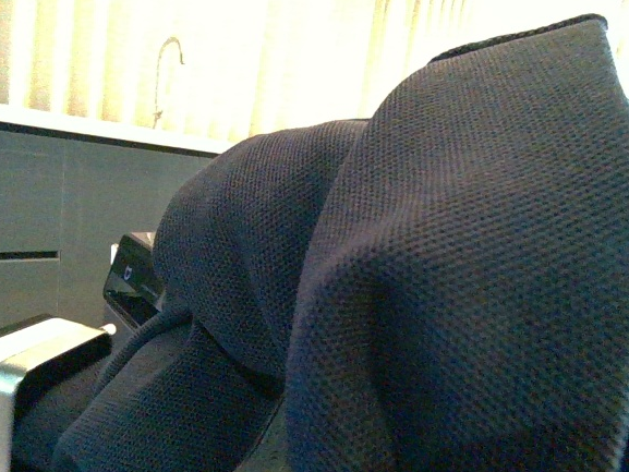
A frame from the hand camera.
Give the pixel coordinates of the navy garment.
(x=461, y=254)
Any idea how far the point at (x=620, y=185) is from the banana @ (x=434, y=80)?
The camera can't see the banana from here.
